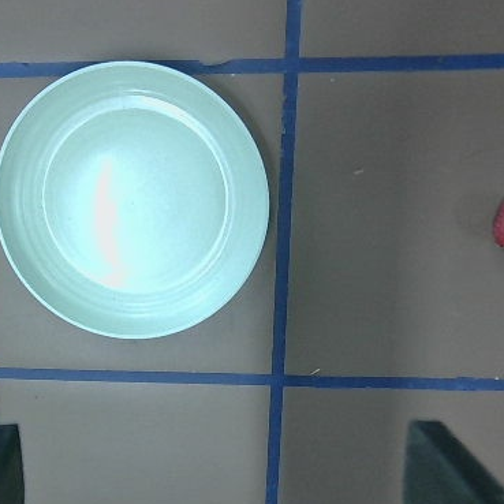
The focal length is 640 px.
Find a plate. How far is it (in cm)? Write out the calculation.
Location: (130, 198)
Opposite edges: (131, 62), (131, 338)
Apparent span = 338 - 62 = 276 px
Physical span ≈ 19.9 cm
Depth = focal length · physical span / apparent span = 640 · 19.9 / 276 = 46.1 cm
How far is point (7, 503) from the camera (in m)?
0.13
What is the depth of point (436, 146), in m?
0.45
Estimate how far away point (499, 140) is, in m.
0.44
